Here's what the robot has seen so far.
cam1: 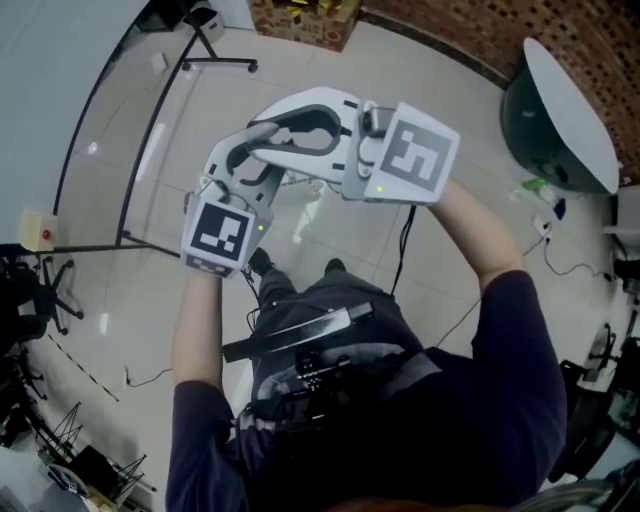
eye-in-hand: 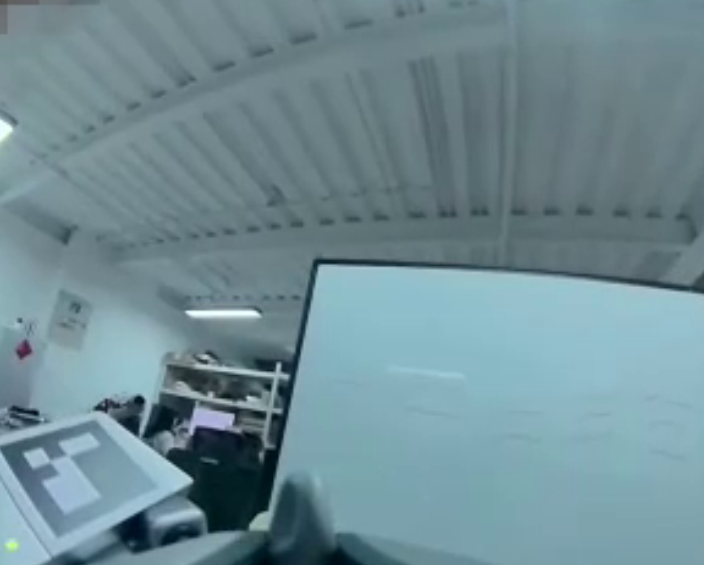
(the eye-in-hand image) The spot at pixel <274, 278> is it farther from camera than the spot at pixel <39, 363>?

yep

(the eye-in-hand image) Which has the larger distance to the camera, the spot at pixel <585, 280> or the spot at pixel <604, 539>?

the spot at pixel <585, 280>

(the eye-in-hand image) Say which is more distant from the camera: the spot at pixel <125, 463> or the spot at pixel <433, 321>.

the spot at pixel <433, 321>

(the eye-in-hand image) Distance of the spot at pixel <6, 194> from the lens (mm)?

2339 millimeters

